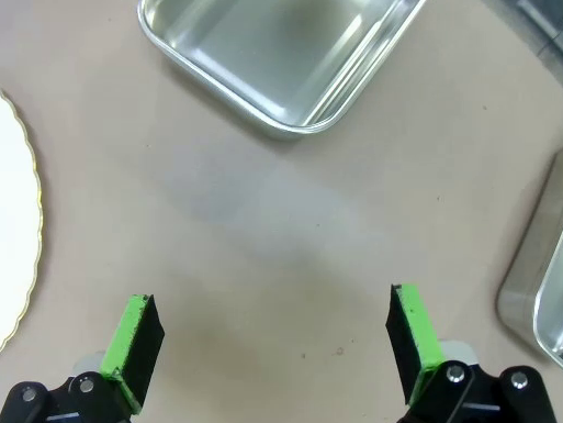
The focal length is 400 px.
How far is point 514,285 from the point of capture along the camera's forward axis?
252 millimetres

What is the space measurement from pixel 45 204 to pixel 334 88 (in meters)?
0.203

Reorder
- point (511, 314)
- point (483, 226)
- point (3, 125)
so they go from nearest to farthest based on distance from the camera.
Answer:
point (3, 125)
point (511, 314)
point (483, 226)

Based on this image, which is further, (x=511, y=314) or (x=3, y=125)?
(x=511, y=314)

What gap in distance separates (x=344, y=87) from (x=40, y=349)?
0.269 metres

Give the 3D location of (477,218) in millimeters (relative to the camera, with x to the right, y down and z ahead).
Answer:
(145, 5, 269)

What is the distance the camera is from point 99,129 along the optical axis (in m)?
0.231

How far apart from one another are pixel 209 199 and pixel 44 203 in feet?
0.356

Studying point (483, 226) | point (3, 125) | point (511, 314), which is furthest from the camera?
point (483, 226)

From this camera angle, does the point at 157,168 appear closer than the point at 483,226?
Yes

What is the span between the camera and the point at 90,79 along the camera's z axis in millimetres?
230

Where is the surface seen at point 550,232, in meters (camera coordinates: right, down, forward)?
(0.195, 0.015, 0.242)

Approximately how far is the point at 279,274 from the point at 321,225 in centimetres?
4.0

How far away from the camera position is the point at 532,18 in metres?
1.329

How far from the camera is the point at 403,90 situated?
10.39 inches

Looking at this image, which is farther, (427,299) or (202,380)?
(427,299)

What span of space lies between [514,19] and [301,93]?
163.7cm

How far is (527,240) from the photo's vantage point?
0.864ft

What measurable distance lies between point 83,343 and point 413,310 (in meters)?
0.205

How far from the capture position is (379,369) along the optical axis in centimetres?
25.4

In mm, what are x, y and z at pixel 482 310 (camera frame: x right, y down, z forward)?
(152, 74, 268)

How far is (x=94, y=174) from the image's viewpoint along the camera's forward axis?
0.753 feet

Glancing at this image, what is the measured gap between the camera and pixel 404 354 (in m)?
0.118
